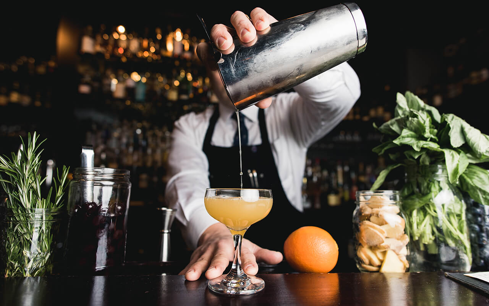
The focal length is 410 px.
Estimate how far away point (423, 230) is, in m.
0.62
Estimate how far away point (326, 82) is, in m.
0.88
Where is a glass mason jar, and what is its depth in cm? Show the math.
Position in the image: (435, 220)
Edge pixels: (422, 165), (447, 271)
Apparent span = sqrt((447 - 422)^2 + (271 - 165)^2) = 109 px
Physical span ≈ 16.6 cm
Distance = focal length * physical span / apparent span = 410 * 16.6 / 109 = 62.4 cm
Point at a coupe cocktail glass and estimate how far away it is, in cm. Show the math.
Position in the image: (238, 223)
Edge pixels: (236, 294), (239, 188)
Apparent span = sqrt((239 - 236)^2 + (294 - 188)^2) = 106 px
Physical span ≈ 14.3 cm
Distance = focal length * physical span / apparent span = 410 * 14.3 / 106 = 55.3 cm
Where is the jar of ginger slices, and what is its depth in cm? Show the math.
Position in the image: (380, 232)
Edge pixels: (375, 191), (385, 271)
Apparent span = sqrt((385 - 375)^2 + (271 - 191)^2) = 81 px
Physical span ≈ 12.0 cm
Distance = focal length * physical span / apparent span = 410 * 12.0 / 81 = 60.7 cm
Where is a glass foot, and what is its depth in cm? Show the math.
Position in the image: (236, 285)
Edge pixels: (207, 285), (264, 284)
Apparent span = sqrt((264 - 207)^2 + (285 - 284)^2) = 57 px
Physical span ≈ 7.0 cm
Distance = focal length * physical span / apparent span = 410 * 7.0 / 57 = 50.4 cm
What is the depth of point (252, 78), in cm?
54.9
